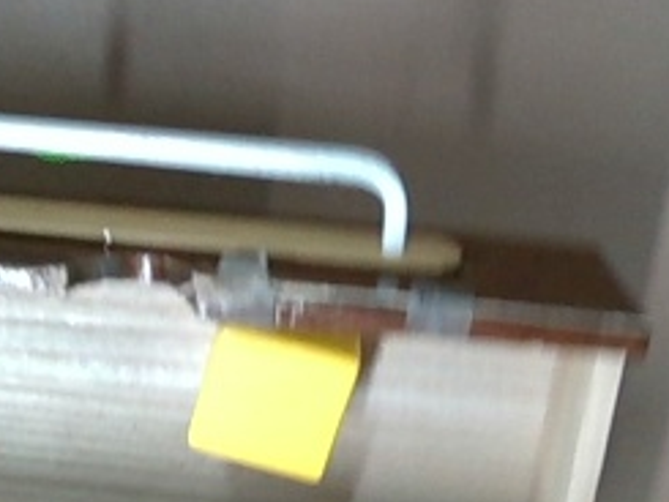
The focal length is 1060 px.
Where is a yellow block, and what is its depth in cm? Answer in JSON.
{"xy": [277, 391], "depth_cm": 35.3}
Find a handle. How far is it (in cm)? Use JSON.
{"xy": [132, 145], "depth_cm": 34.7}
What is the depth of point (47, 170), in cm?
50.5
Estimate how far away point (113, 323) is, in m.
0.403
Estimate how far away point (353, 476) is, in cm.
42.3
